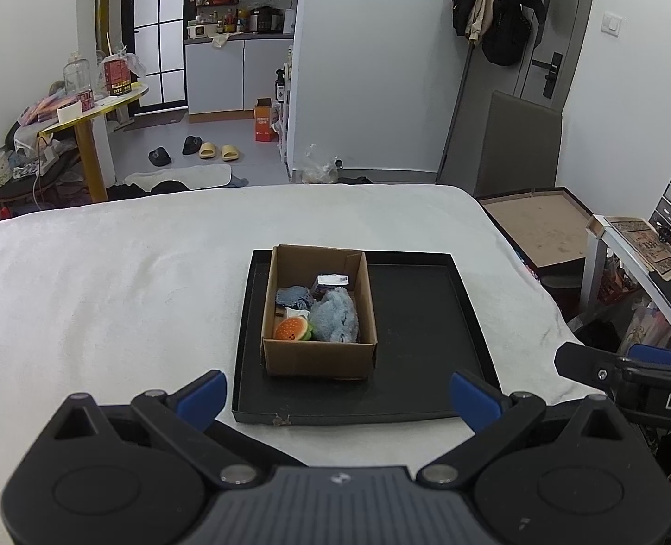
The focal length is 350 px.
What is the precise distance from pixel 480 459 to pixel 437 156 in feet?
6.959

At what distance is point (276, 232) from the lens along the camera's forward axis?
30.44 inches

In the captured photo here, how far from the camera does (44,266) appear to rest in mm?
620

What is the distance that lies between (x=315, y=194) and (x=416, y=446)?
684 millimetres

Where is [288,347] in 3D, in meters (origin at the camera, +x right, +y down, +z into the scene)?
(-0.061, 0.096, 0.432)

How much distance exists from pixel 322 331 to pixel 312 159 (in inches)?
56.65

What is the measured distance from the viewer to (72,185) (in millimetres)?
1260

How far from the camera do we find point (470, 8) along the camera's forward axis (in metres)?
1.132

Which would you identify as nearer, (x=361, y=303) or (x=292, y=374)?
(x=292, y=374)

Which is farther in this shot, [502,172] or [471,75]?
[471,75]

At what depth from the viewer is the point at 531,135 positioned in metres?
0.999

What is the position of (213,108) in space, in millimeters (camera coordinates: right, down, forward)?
(-1013, -1383, 2532)

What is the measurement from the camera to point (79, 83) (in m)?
0.901

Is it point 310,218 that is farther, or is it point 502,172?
point 502,172

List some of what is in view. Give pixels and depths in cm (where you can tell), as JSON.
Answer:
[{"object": "black tray", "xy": [417, 334], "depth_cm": 58.2}, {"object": "open cardboard box", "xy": [319, 359], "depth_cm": 44.8}, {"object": "fluffy light-blue cloth", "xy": [335, 316], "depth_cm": 48.1}, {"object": "small white packet", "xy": [329, 284], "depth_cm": 55.0}, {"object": "yellow round table", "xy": [87, 117], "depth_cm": 77.7}, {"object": "cluttered desk", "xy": [668, 270]}]

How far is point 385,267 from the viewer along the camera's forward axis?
0.697m

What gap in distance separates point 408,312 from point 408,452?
261 mm

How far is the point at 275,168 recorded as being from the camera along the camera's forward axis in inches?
78.01
